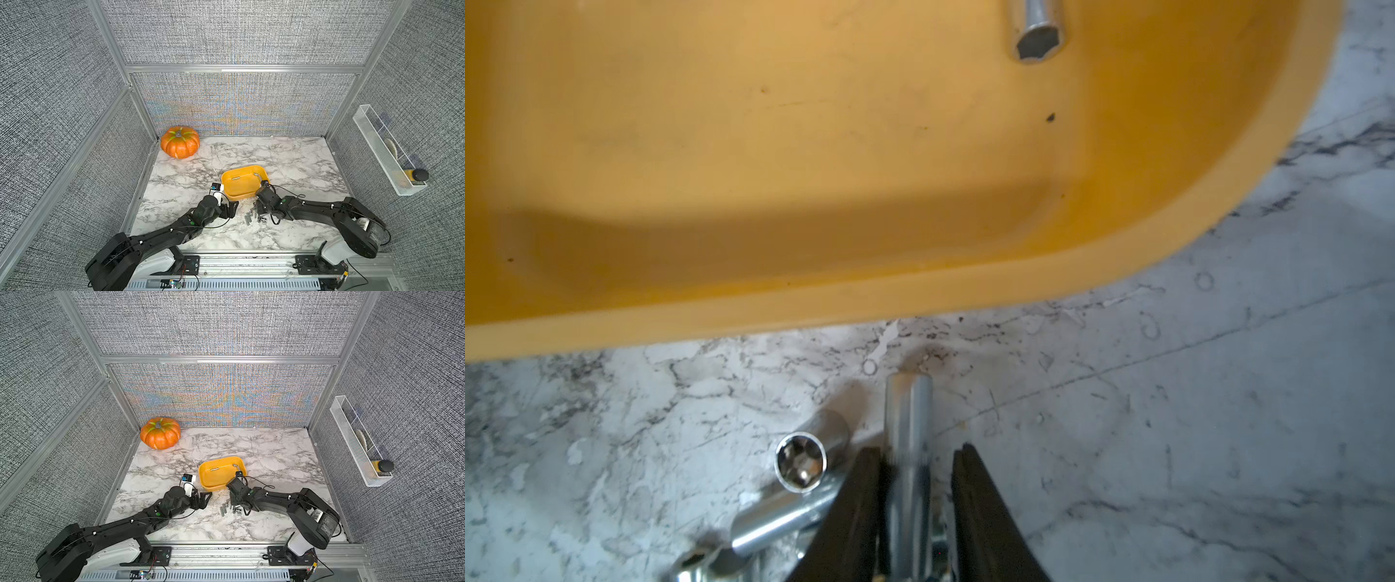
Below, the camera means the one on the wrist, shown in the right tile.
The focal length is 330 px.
The socket near column 908, row 427 lies roughly 16 mm from the fingertips.
